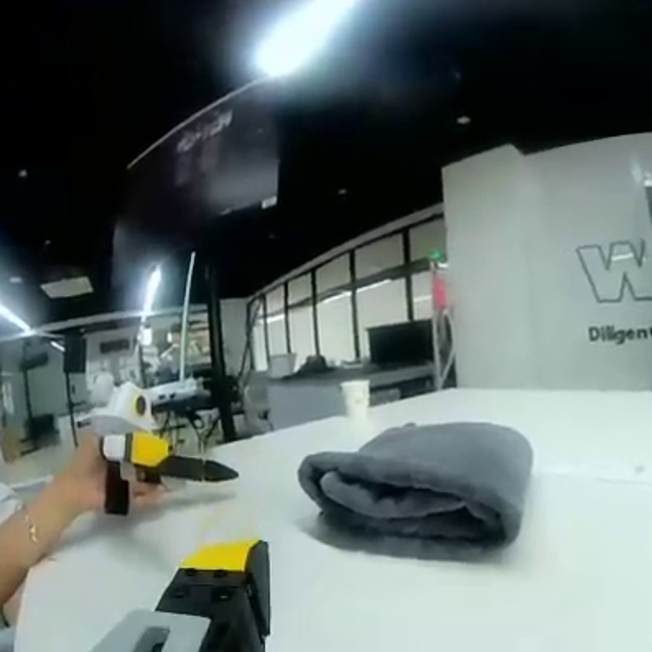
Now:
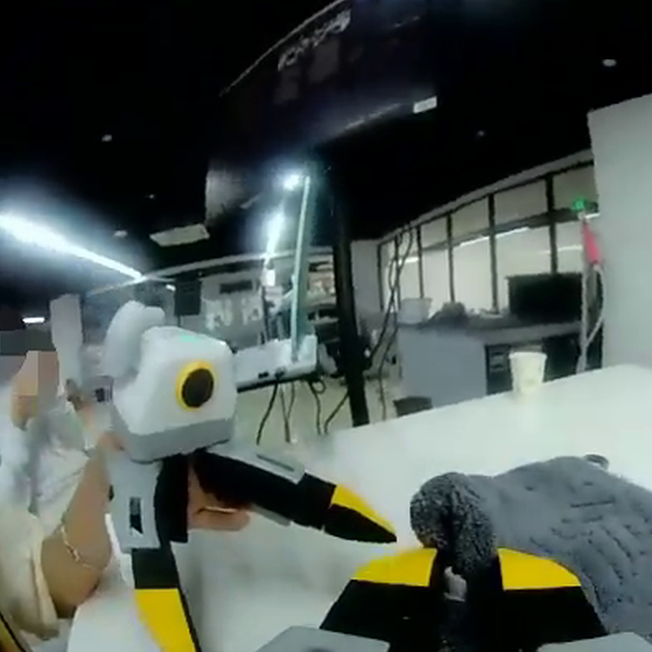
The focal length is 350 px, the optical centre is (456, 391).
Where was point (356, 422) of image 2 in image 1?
[232, 440]
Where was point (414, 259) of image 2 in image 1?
[280, 316]
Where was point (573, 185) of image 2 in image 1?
[427, 237]
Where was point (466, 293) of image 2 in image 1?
[330, 347]
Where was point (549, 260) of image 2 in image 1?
[405, 310]
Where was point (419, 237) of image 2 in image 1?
[285, 295]
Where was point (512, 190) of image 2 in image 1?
[372, 244]
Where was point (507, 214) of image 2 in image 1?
[367, 269]
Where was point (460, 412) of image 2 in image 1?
[305, 429]
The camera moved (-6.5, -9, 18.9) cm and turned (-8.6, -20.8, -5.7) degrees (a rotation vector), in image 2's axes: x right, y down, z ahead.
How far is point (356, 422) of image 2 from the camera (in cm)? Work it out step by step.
Match in image 1: (232, 440)
Lens distortion: too large to triangulate
Depth by eye ≈ 62.2 cm
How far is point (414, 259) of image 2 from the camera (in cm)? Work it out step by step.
Match in image 1: (280, 316)
Lens distortion: too large to triangulate
Depth by eye ≈ 566.0 cm
